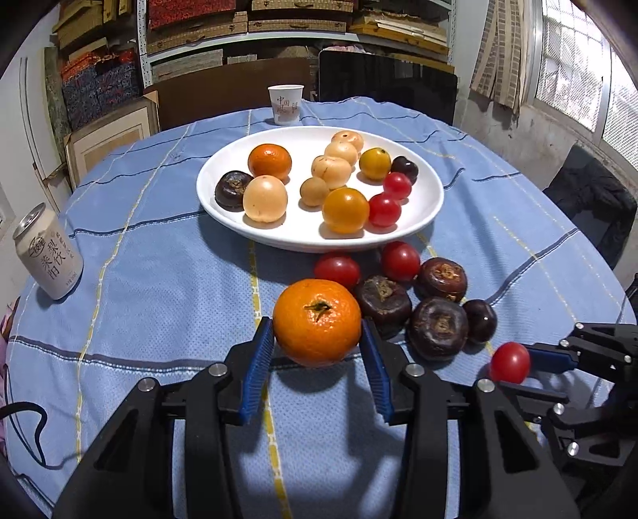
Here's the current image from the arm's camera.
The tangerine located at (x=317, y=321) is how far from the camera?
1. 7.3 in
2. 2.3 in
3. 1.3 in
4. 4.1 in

4

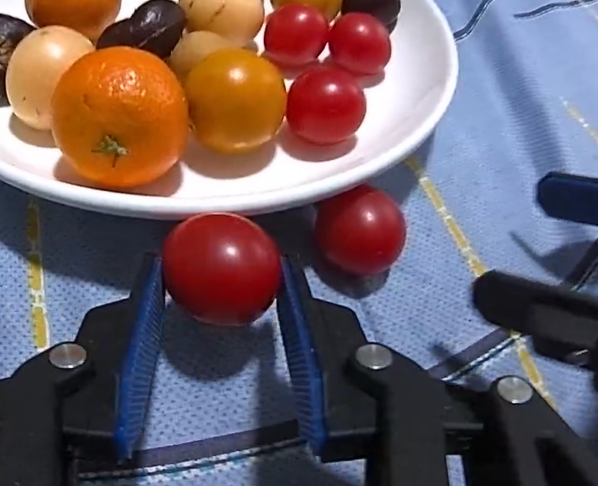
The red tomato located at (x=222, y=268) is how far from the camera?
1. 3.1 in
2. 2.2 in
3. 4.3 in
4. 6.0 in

3

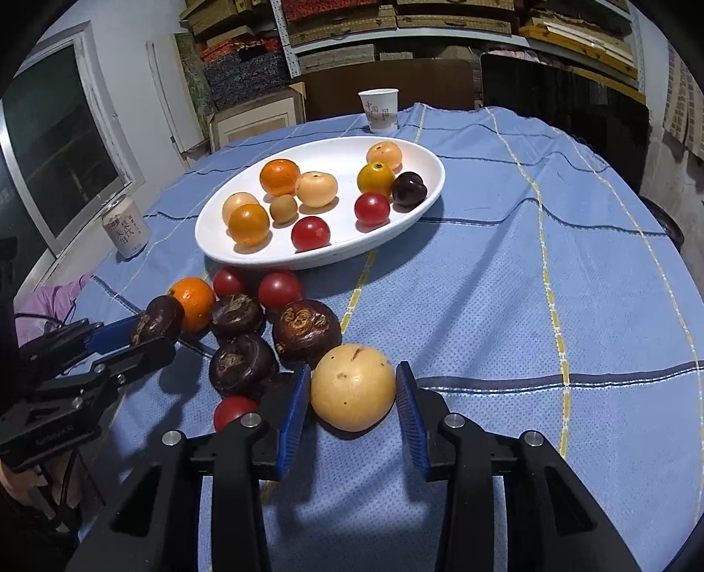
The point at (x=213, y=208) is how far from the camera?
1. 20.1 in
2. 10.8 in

2

